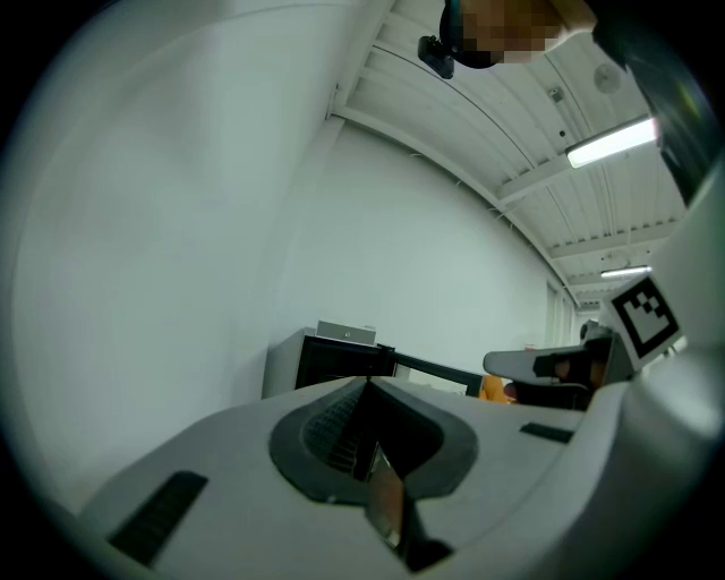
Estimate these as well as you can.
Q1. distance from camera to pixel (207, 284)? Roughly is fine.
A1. It's 44 cm away.

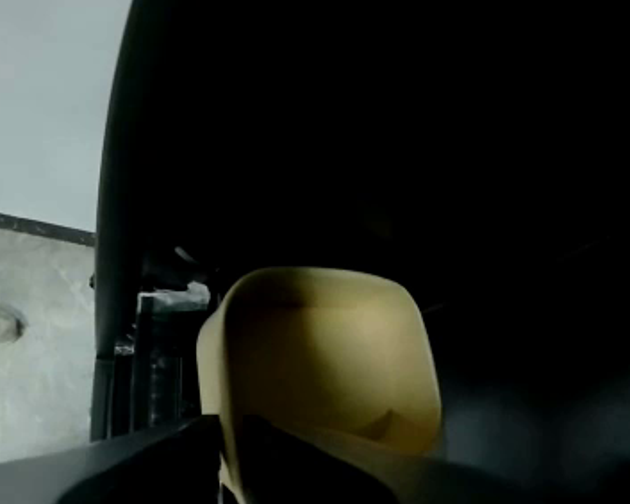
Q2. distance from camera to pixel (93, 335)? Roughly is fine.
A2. It's 54 cm away.

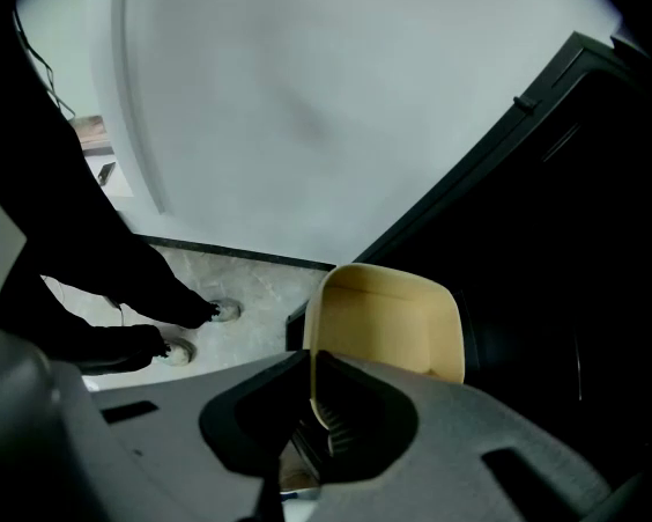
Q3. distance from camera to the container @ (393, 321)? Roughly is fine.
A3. It's 16 cm away.

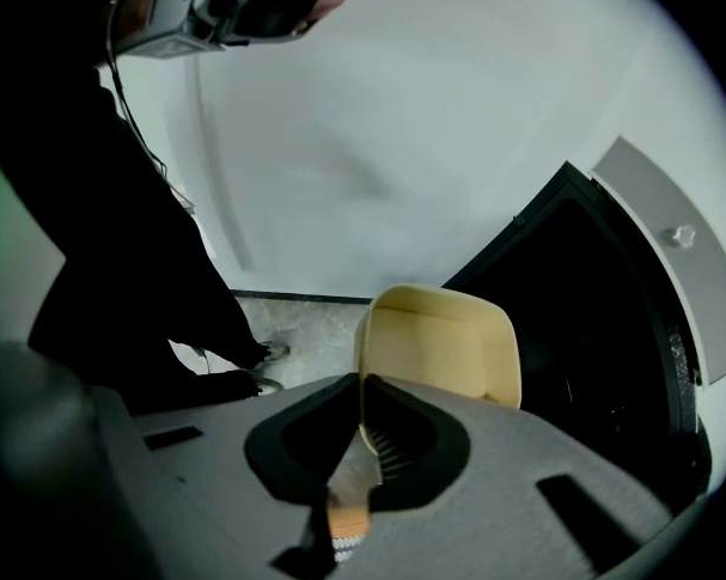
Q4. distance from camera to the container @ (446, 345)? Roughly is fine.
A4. It's 16 cm away.

